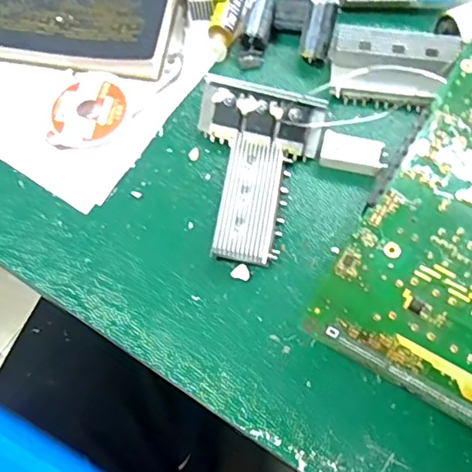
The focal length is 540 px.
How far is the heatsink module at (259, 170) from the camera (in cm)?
29.9
